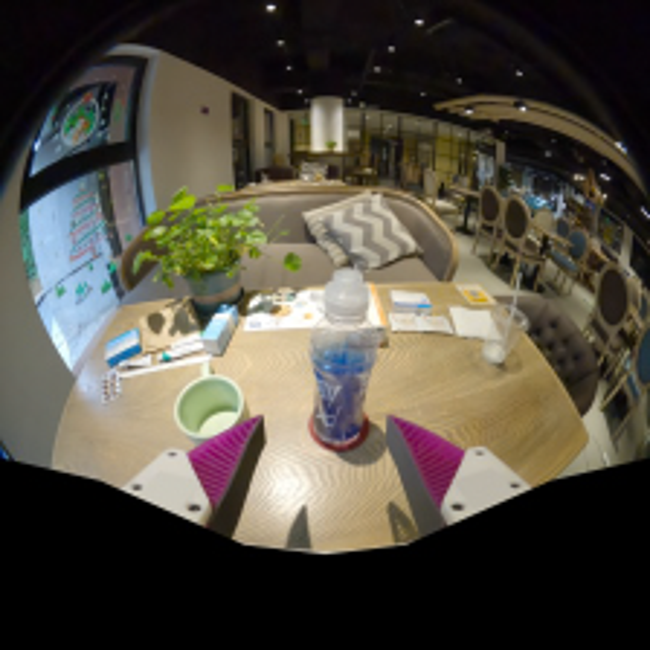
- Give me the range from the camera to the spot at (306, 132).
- 481cm
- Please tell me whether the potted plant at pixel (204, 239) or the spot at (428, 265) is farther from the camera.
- The spot at (428, 265)
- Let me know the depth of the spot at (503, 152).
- 379cm
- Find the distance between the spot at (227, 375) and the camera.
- 43cm
